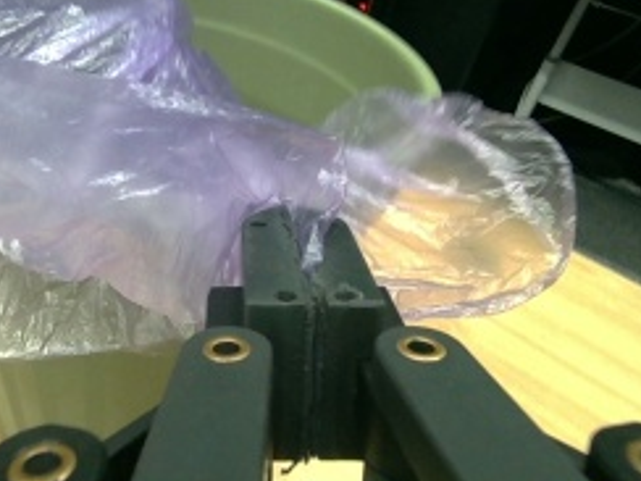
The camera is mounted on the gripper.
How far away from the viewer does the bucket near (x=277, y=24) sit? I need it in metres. I'd say 0.293 m.
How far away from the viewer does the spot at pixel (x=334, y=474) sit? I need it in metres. I'd say 0.311 m.
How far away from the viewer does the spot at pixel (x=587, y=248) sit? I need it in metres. I'd say 1.805 m.
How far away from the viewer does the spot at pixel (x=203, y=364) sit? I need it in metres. I'd say 0.066 m.
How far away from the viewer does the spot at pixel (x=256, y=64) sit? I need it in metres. I'd say 0.306 m.
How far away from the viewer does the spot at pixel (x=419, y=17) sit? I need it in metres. I'd say 1.917 m.
